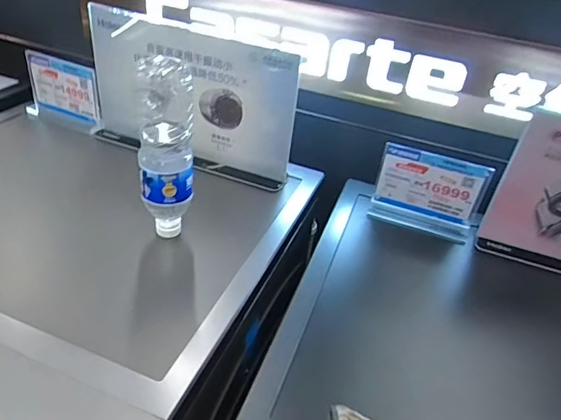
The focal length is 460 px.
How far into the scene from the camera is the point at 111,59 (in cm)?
75.0

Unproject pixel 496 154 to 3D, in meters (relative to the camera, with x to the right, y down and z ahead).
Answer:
(0.344, -0.088, 0.728)

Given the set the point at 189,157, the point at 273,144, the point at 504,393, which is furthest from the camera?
the point at 504,393

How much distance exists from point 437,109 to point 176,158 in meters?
0.518

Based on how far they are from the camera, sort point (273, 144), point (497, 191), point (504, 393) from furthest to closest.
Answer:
point (504, 393) > point (273, 144) > point (497, 191)

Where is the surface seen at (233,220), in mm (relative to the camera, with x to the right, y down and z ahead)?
(-78, 18, 765)

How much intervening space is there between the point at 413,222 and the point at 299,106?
0.343 metres

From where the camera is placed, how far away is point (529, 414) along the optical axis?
78.7cm

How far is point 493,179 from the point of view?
0.643m

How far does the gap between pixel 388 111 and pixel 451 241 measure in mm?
280

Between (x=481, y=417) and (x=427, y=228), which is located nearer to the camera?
(x=427, y=228)

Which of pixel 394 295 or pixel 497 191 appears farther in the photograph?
pixel 394 295

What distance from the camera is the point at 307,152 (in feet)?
3.065

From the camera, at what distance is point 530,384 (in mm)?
760

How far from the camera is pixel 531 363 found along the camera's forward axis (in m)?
0.732

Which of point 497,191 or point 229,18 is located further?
point 229,18

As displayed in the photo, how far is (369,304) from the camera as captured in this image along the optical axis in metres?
0.862

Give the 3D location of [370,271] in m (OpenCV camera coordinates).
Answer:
(0.159, 0.108, 0.810)

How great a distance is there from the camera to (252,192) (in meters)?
0.751

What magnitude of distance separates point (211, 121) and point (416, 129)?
0.369m

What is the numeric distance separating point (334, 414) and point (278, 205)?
39.5cm

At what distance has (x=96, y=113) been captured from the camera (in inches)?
32.46

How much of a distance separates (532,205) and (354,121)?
1.171 feet
